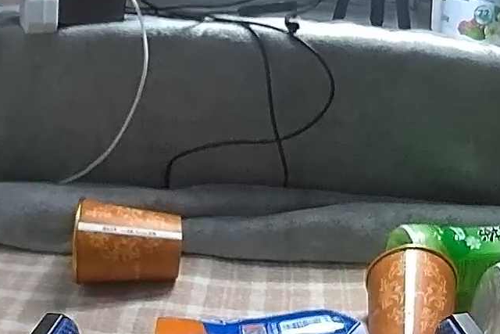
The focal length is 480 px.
- Would the orange paper cup sit on the right once the photo is rotated through 180 degrees?
(A) no (B) yes
- (B)
- If the camera had to face away from the orange paper cup, which way would it rotate, left or right?
(A) left (B) right
- (B)
